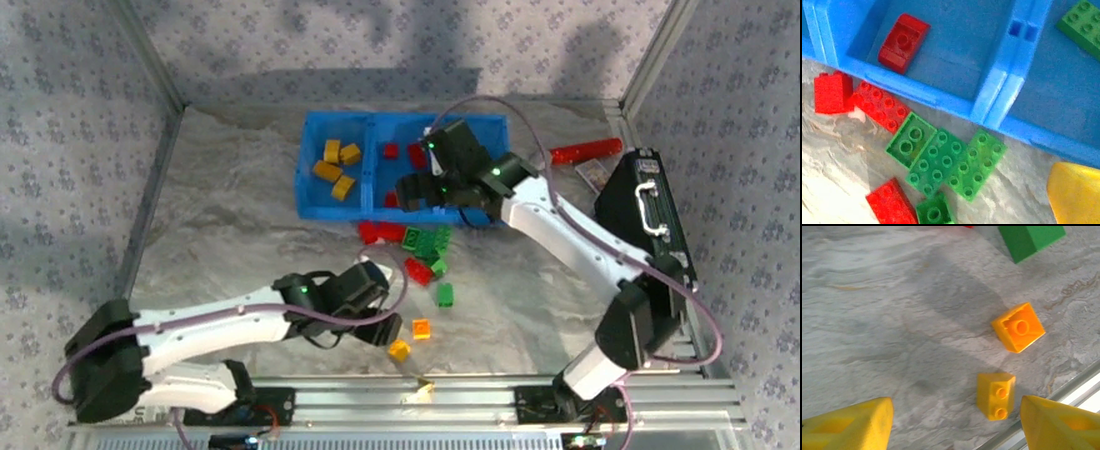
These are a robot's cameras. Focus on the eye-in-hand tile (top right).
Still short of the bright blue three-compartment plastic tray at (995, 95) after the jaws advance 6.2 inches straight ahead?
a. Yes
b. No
b. No
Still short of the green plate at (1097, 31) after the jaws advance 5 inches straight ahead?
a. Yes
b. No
a. Yes
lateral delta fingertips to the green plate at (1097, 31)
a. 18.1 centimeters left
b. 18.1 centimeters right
b. 18.1 centimeters right
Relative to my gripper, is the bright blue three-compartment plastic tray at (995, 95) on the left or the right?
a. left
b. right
b. right
